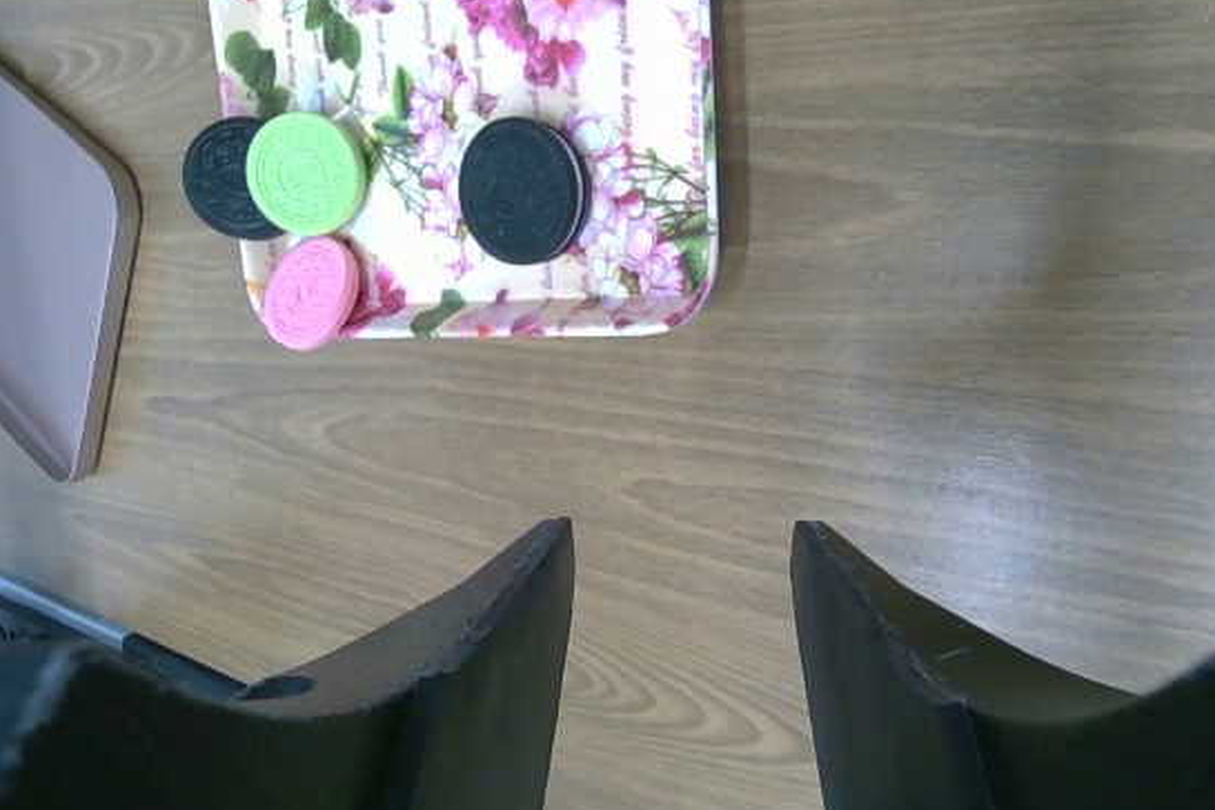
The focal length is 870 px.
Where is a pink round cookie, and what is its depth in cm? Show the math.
Pixel: (310, 294)
Opposite edges: (286, 345), (337, 243)
Apparent span = √((337 - 286)² + (345 - 243)²) = 114 px
Actual span ≈ 4.3 cm
Depth = focal length × actual span / apparent span = 870 × 4.3 / 114 = 32.8 cm
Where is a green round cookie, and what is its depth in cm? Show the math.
Pixel: (305, 168)
Opposite edges: (307, 114), (307, 234)
Apparent span = 234 - 114 = 120 px
Actual span ≈ 4.3 cm
Depth = focal length × actual span / apparent span = 870 × 4.3 / 120 = 31.2 cm
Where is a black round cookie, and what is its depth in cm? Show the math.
Pixel: (524, 185)
Opposite edges: (524, 119), (524, 263)
Apparent span = 263 - 119 = 144 px
Actual span ≈ 4.4 cm
Depth = focal length × actual span / apparent span = 870 × 4.4 / 144 = 26.6 cm
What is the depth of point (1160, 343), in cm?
20.9
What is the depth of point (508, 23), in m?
0.279
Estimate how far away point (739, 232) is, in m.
0.257
